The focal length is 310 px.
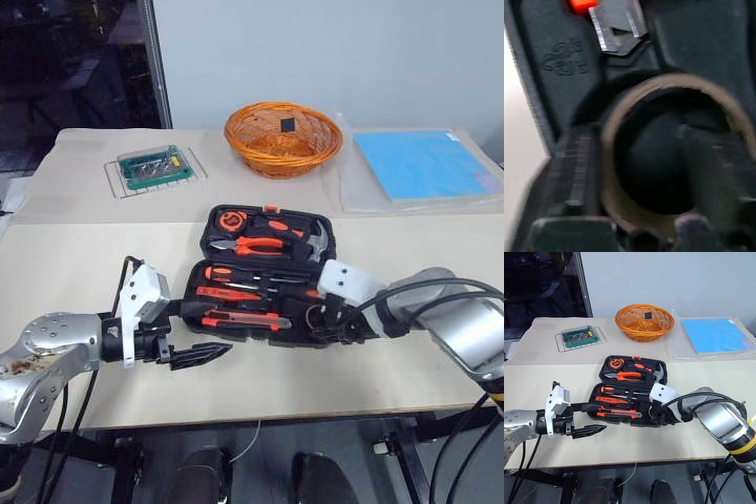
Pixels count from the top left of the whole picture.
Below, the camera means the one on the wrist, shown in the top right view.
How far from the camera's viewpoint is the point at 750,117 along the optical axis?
0.109 meters

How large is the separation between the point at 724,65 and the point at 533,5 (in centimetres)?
6.8

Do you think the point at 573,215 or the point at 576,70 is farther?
the point at 576,70

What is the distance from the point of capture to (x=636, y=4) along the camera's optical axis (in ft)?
0.340

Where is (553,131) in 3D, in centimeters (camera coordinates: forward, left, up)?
(9.4, 2.4, -0.2)

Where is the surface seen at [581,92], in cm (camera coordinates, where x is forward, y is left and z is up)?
(9.8, 1.6, 1.1)

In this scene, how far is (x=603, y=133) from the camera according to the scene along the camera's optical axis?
10.5 centimetres

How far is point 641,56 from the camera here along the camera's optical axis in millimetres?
106

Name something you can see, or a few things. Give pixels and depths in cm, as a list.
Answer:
- small grey tape roll [678, 84]: 10.6 cm

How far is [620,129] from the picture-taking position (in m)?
0.109

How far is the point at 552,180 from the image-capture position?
0.070m

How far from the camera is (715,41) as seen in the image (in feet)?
0.363

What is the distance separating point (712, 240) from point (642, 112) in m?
0.060

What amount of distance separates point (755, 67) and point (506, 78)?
98mm

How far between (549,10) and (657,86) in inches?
1.72

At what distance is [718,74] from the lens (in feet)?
0.357

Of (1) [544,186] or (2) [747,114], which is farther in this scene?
(2) [747,114]
